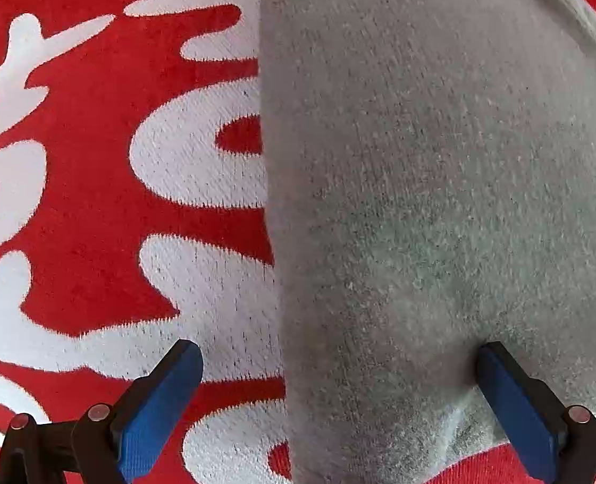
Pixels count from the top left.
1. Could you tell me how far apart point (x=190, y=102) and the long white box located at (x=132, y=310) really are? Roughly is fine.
I can't find the long white box in this picture.
